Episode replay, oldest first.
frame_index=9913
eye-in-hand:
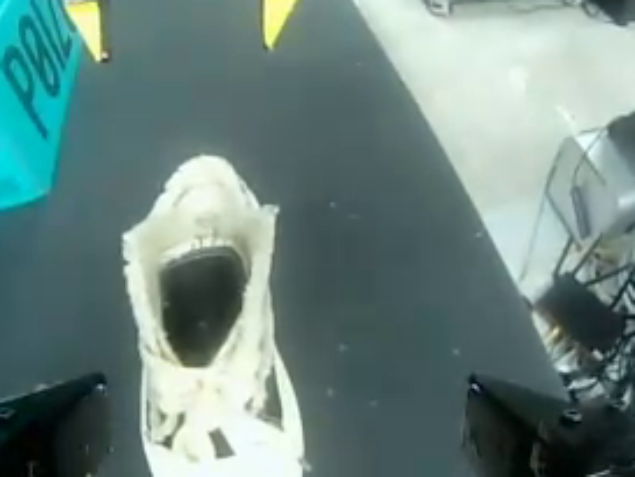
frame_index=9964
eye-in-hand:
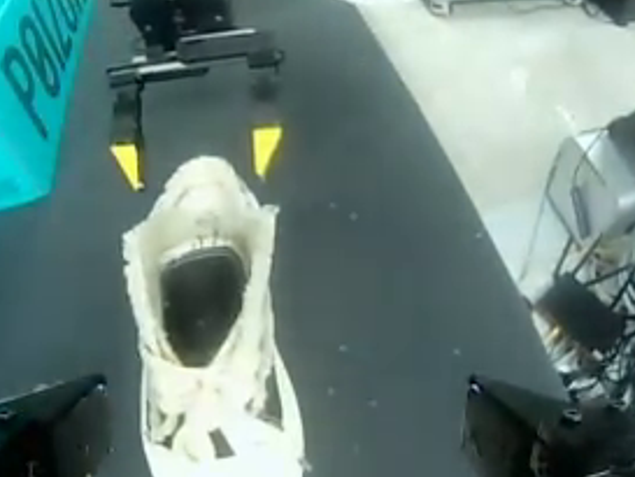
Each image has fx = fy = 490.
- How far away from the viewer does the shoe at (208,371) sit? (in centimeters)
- The camera is separated from the shoe at (208,371) by 23.8 centimetres.
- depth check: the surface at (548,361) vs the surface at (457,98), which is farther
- Ranking the surface at (548,361) and the surface at (457,98) by depth, the farther comes out as the surface at (457,98).
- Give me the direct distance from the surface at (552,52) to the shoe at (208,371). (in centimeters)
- The real-world distance between the surface at (552,52) and the shoe at (208,371) is approximately 180.3 centimetres.
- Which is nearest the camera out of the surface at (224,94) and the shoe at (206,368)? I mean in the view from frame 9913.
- Weighing the surface at (224,94) against the shoe at (206,368) for camera distance, the nearer is the shoe at (206,368).
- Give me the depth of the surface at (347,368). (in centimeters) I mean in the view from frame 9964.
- The camera is separated from the surface at (347,368) by 32.3 centimetres.
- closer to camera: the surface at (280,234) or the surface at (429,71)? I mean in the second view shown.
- Of the surface at (280,234) and the surface at (429,71), nearest the camera position is the surface at (280,234).
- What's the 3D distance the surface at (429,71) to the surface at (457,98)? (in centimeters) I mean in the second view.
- A straight line from the surface at (429,71) to the surface at (457,98) would be 15.5 centimetres long.
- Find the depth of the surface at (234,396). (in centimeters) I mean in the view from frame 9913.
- The depth of the surface at (234,396) is 23.9 centimetres.
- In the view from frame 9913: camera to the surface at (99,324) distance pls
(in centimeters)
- The distance between the camera and the surface at (99,324) comes out to 35.0 centimetres.
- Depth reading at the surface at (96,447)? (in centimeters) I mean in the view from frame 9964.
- The estimated depth of the surface at (96,447) from the camera is 9.2 centimetres.
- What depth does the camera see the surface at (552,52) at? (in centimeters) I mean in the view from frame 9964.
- The distance from the camera to the surface at (552,52) is 158.7 centimetres.
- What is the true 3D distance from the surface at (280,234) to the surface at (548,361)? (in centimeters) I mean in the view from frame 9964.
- The estimated distance from the surface at (548,361) to the surface at (280,234) is 22.5 centimetres.
